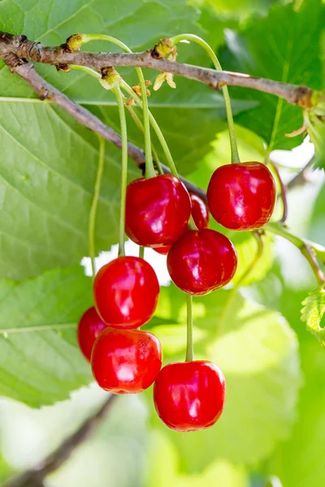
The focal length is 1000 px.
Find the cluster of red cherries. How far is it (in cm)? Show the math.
Pixel: (188, 272)
Edge pixels: (134, 391), (219, 167)
Apparent size = sqrt((219 - 134)^2 + (391 - 167)^2) = 240 px
Real size ≈ 6.8 cm
Distance = focal length * real size / apparent size = 1000 * 6.8 / 240 = 28.3 cm
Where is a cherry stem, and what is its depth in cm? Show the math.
Pixel: (123, 167)
Edge pixels: (119, 84), (123, 255)
Apparent size = sqrt((123 - 119)^2 + (255 - 84)^2) = 171 px
Real size ≈ 4.8 cm
Distance = focal length * real size / apparent size = 1000 * 4.8 / 171 = 28.1 cm
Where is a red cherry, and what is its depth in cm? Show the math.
Pixel: (126, 292)
Edge pixels: (121, 327), (131, 256)
Apparent size = sqrt((131 - 121)^2 + (327 - 256)^2) = 72 px
Real size ≈ 2.0 cm
Distance = focal length * real size / apparent size = 1000 * 2.0 / 72 = 27.8 cm
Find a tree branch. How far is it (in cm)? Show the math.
Pixel: (86, 118)
Edge pixels: (5, 59), (205, 199)
Apparent size = sqrt((205 - 5)^2 + (199 - 59)^2) = 244 px
Real size ≈ 7.7 cm
Distance = focal length * real size / apparent size = 1000 * 7.7 / 244 = 31.6 cm
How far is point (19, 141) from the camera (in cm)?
33.3
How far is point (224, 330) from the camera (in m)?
0.39
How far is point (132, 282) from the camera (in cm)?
27.8
